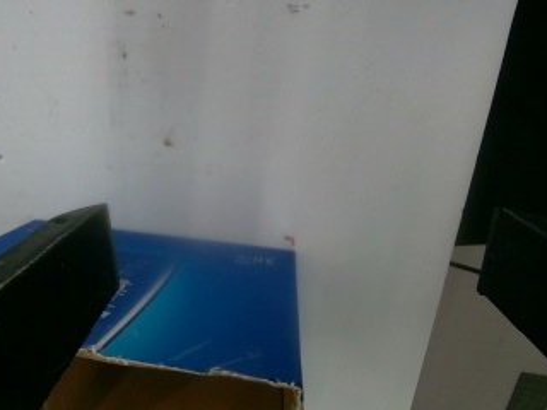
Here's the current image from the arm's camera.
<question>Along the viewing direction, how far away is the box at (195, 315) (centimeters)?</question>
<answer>around 22.5 centimetres</answer>
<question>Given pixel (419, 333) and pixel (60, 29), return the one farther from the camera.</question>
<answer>pixel (419, 333)</answer>
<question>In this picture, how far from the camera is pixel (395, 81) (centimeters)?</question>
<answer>around 29.2 centimetres</answer>
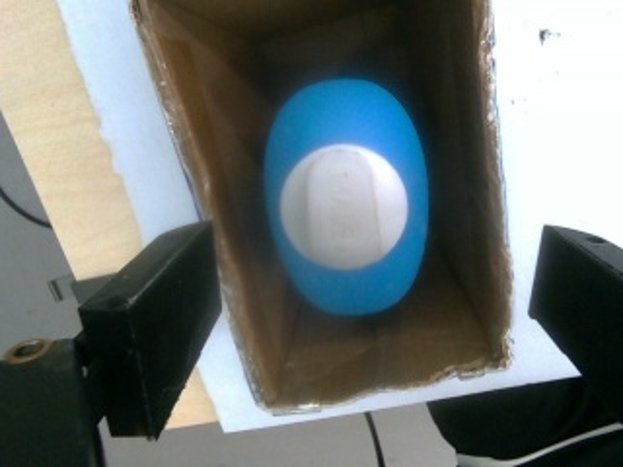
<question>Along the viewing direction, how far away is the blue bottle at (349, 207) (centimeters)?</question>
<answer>around 10.6 centimetres</answer>
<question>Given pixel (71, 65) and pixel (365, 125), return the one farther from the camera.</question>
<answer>pixel (71, 65)</answer>
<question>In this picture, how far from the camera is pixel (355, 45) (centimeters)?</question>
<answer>around 26.7 centimetres</answer>
